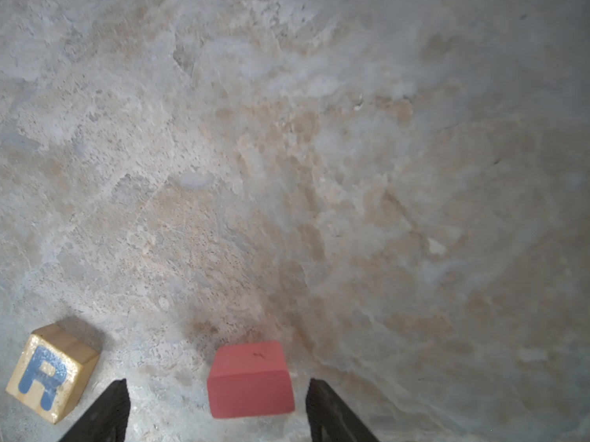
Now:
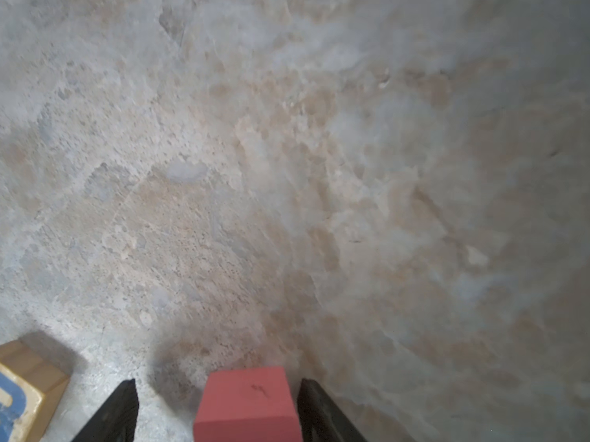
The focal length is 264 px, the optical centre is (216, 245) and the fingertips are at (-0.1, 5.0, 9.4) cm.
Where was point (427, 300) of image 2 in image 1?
[396, 283]
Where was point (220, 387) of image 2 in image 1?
[227, 355]
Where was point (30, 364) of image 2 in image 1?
[67, 342]
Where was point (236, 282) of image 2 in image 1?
[239, 271]
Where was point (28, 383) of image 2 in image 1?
[68, 356]
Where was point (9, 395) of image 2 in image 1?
[52, 366]
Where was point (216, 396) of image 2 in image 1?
[224, 361]
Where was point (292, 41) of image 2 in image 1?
[283, 72]
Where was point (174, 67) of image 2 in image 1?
[186, 94]
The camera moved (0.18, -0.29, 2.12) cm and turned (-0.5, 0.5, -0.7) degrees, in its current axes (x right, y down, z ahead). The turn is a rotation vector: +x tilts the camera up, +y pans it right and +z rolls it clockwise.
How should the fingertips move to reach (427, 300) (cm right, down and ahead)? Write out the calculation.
In image 1: (396, 283)
Lens distortion: small
With the camera's turn undone = (396, 283) rotated by (0.5, -0.5, 0.7) degrees = (392, 283)
Shift in x = 392 - 427 = -35 px
Pixels from centre = 392 - 216 = 176 px
Depth = (focal length · move right - pixels from centre · move ahead) / shift = (264 · 0.18 - 176 · 2.12) / (-35) = (47.52 - 373.12) / (-35) = -325.6 / (-35) = 9.3 cm
Right of the camera ≈ 7.5 cm
Down from the camera ≈ 1.8 cm
Offset = (right, down, depth) - fingertips = (7.5, 1.8, 9.3) - (-0.1, 5.0, 9.4) = (7.6, -3.2, -0.1) cm
Between the fingers? no
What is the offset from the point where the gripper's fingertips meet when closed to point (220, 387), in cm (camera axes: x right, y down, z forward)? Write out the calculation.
In image 1: (227, 355)
Lens distortion: small
With the camera's turn undone = (227, 355) rotated by (0.5, -0.5, 0.7) degrees = (223, 352)
Shift in y = 352 - 387 = -35 px
Pixels from centre = 352 - 245 = 107 px
Depth = (focal length · move down - pixels from centre · move ahead) / shift = (264 · (-0.29) - 107 · 2.12) / (-35) = (-76.56 - 226.84) / (-35) = -303.4 / (-35) = 8.7 cm
Right of the camera ≈ 0.2 cm
Down from the camera ≈ 4.3 cm
Offset = (right, down, depth) - fingertips = (0.2, 4.3, 8.7) - (-0.1, 5.0, 9.4) = (0.3, -0.7, -0.7) cm
Between the fingers? yes
